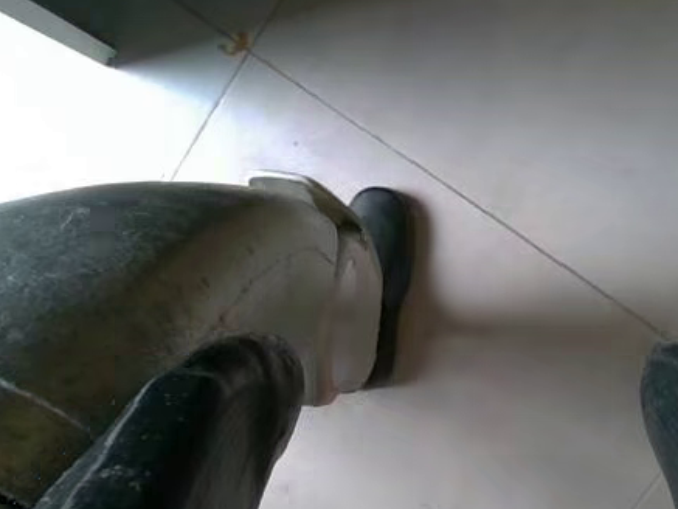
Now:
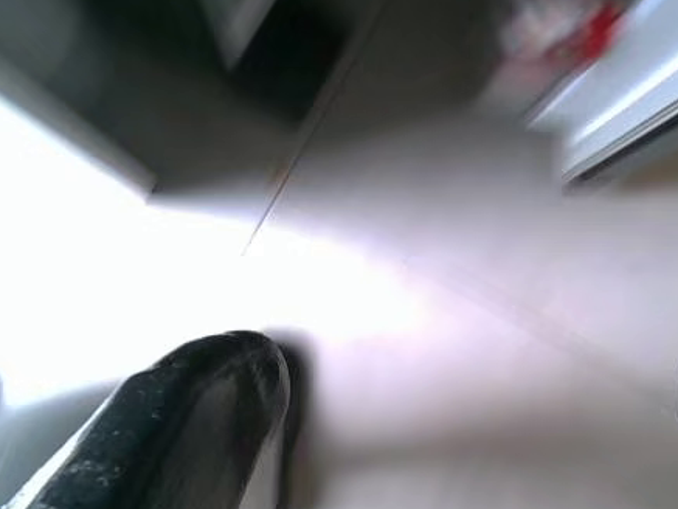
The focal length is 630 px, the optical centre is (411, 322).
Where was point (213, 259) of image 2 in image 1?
[173, 133]
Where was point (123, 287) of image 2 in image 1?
[86, 157]
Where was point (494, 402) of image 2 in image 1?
[451, 299]
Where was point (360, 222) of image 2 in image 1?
[325, 100]
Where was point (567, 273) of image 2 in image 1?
[543, 167]
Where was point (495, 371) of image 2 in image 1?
[455, 267]
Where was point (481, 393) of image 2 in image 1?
[439, 289]
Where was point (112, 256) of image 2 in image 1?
[76, 125]
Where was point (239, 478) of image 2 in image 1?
on the gripper
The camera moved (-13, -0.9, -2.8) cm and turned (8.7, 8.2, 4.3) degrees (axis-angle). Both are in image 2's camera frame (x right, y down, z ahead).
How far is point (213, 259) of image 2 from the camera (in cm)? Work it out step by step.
In image 1: (173, 133)
Lens distortion: small
With the camera's turn undone = (173, 133) rotated by (-8.7, -8.2, -4.3) degrees = (62, 247)
Shift in x = 62 - 213 = -151 px
Pixels from centre = 62 - 411 = -349 px
Depth = (focal length × move right - pixels from centre × move ahead) / shift = (630 × (-13) - (-349) × (-2.8)) / (-151) = (-8190 - 977.2) / (-151) = -9167.2 / (-151) = 60.7 cm
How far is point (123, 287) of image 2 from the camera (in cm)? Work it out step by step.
In image 1: (86, 157)
Lens distortion: small
With the camera's turn undone = (86, 157) rotated by (-8.7, -8.2, -4.3) degrees = (-36, 276)
Shift in x = -36 - 123 = -159 px
Pixels from centre = -36 - 411 = -447 px
Depth = (focal length × move right - pixels from centre × move ahead) / shift = (630 × (-13) - (-447) × (-2.8)) / (-159) = (-8190 - 1251.6) / (-159) = -9441.6 / (-159) = 59.4 cm
